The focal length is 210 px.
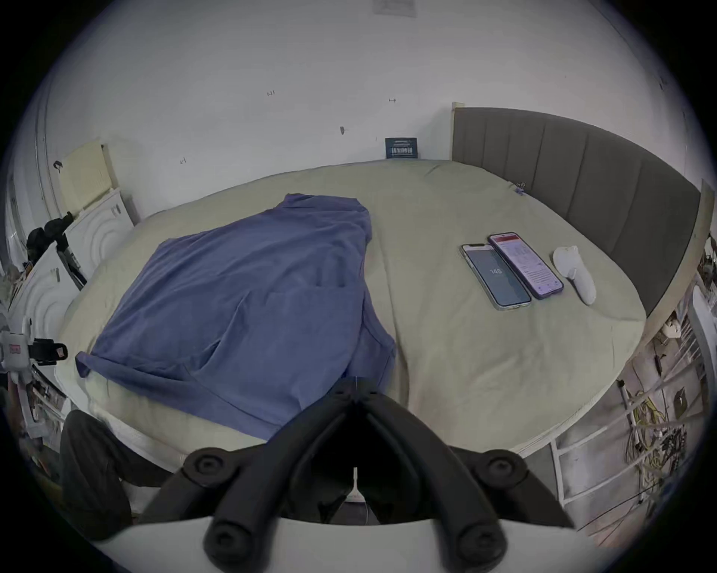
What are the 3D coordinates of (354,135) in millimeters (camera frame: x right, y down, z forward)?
(-21, -791, 924)

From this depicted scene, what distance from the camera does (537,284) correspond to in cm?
25.9

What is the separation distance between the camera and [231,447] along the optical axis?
0.138 meters

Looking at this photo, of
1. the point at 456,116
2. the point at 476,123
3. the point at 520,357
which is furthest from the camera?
the point at 456,116

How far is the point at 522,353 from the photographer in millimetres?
193

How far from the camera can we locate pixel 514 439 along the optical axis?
0.426 ft

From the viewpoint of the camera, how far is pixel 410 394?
0.603 feet

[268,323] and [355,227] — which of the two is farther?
[355,227]

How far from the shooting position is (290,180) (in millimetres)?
812

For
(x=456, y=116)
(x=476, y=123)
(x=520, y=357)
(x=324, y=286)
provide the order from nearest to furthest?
(x=520, y=357)
(x=324, y=286)
(x=476, y=123)
(x=456, y=116)

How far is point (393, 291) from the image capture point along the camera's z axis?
0.924 feet

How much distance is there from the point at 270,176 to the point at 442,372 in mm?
1181

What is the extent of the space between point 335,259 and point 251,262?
0.493ft

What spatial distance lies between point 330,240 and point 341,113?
0.934m

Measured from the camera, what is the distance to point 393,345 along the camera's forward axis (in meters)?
0.218

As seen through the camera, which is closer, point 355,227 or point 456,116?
point 355,227

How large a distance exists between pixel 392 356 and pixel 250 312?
185mm

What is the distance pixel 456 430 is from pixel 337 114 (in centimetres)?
123.4

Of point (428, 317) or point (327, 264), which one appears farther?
point (327, 264)

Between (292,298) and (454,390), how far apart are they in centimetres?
21.8

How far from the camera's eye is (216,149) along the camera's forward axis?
0.846 m

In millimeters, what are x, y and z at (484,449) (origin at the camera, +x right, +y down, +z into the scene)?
(114, 147, 132)

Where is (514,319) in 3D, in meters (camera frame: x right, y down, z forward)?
(0.204, 0.043, 0.228)
